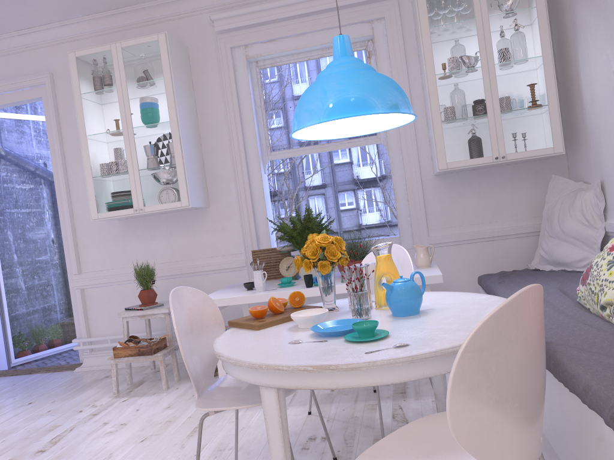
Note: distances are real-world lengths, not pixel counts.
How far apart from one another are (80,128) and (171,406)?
7.31 ft

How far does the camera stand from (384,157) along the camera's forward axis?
7364mm

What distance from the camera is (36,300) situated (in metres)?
5.25

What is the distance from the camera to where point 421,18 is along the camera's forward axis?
11.8 feet

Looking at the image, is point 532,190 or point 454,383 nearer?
point 454,383

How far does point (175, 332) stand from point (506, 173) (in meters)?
2.94

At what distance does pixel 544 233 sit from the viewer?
12.1ft

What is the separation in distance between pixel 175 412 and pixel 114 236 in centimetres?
189

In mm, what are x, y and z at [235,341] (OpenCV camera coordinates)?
(-262, 406, 1943)

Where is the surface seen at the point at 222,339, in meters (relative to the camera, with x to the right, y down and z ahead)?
(-0.32, 0.41, 1.99)

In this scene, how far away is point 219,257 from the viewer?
171 inches

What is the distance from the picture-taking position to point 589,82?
3.25 meters

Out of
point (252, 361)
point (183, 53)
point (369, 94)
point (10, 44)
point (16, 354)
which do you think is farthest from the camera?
point (16, 354)

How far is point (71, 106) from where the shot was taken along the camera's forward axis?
14.8 feet

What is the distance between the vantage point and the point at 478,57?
11.6 ft

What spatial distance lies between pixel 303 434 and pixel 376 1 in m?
3.14

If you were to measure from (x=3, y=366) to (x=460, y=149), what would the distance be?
4417 mm

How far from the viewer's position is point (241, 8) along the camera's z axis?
4.22 m

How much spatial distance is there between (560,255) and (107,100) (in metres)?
3.40

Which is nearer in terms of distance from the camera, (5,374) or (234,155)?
(234,155)

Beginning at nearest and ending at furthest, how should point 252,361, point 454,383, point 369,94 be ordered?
1. point 454,383
2. point 252,361
3. point 369,94

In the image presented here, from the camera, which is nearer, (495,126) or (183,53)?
(495,126)

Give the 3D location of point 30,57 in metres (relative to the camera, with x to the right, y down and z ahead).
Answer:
(-2.37, -1.48, 4.56)
